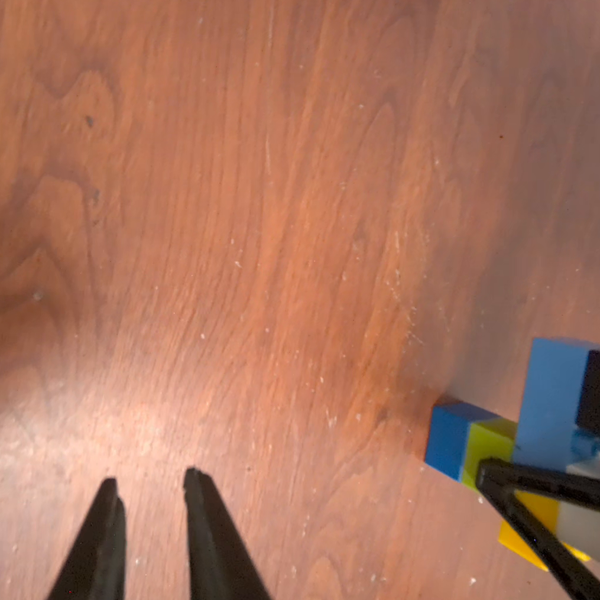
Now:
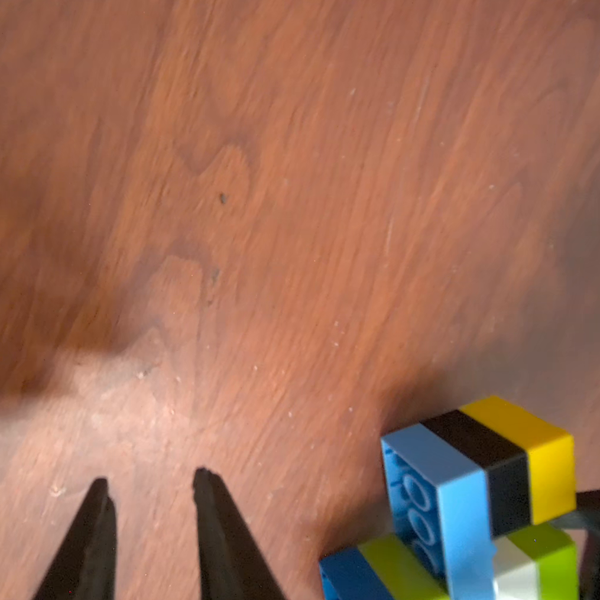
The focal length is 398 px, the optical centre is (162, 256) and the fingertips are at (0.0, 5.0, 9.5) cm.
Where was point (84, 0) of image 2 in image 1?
out of view
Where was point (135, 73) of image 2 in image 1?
out of view
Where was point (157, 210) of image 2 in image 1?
[24, 133]
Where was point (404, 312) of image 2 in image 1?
[302, 229]
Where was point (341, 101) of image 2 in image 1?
[191, 30]
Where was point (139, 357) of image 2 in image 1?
[31, 278]
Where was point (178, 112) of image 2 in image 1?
[31, 41]
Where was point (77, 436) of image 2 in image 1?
out of view
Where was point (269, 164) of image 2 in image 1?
[131, 88]
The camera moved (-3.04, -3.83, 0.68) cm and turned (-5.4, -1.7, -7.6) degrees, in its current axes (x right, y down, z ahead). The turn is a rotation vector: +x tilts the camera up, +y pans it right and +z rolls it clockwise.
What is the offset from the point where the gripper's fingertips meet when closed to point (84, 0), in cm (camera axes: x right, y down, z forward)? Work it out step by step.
In image 1: out of view, so can't triangulate
Estimated depth ≈ 8.9 cm
Right of the camera ≈ -1.8 cm
Down from the camera ≈ -5.4 cm
Offset = (right, down, depth) − fingertips = (-1.8, -5.4, 8.9) − (0.0, 5.0, 9.5) = (-1.8, -10.4, -0.6) cm
Would closing now pinch that exact spot? no
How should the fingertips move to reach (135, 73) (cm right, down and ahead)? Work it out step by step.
In image 1: out of view, so can't triangulate
Estimated depth ≈ 9.7 cm
Right of the camera ≈ -0.7 cm
Down from the camera ≈ -4.2 cm
Offset = (right, down, depth) − fingertips = (-0.7, -4.2, 9.7) − (0.0, 5.0, 9.5) = (-0.7, -9.2, 0.2) cm
Would closing now pinch that exact spot? no
